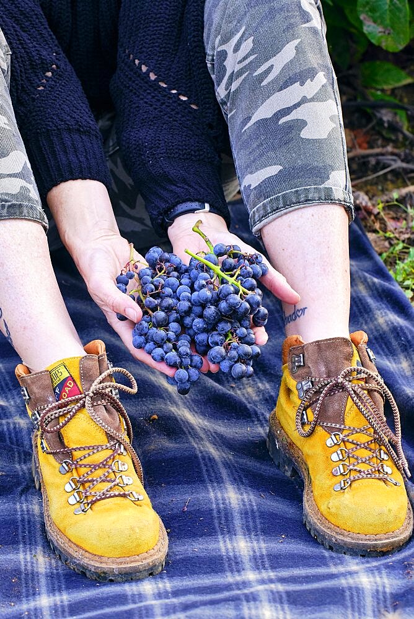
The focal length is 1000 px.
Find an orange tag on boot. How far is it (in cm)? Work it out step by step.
Location: (63, 383)
Opposite edges: (57, 366), (69, 397)
Apparent span = √((69 - 57)² + (397 - 366)²) = 33 px
Actual span ≈ 3.5 cm
Distance = focal length · actual span / apparent span = 1000 · 3.5 / 33 = 106.1 cm
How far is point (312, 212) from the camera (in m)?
1.119
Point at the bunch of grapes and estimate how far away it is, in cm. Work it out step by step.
Location: (198, 309)
Opposite edges: (129, 262), (260, 352)
Apparent span = √((260 - 129)² + (352 - 262)²) = 159 px
Actual span ≈ 16.6 cm
Distance = focal length · actual span / apparent span = 1000 · 16.6 / 159 = 104.4 cm
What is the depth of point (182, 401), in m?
1.261
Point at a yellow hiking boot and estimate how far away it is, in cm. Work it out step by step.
Location: (92, 470)
Opposite edges: (62, 360), (121, 579)
Apparent span = √((121 - 62)² + (579 - 360)²) = 227 px
Actual span ≈ 23.7 cm
Distance = focal length · actual span / apparent span = 1000 · 23.7 / 227 = 104.4 cm
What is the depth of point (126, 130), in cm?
125.4
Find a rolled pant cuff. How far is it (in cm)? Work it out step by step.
Location: (297, 202)
Opposite edges: (249, 216), (351, 194)
Apparent span = √((351 - 249)² + (216 - 194)²) = 104 px
Actual span ≈ 11.7 cm
Distance = focal length · actual span / apparent span = 1000 · 11.7 / 104 = 112.5 cm
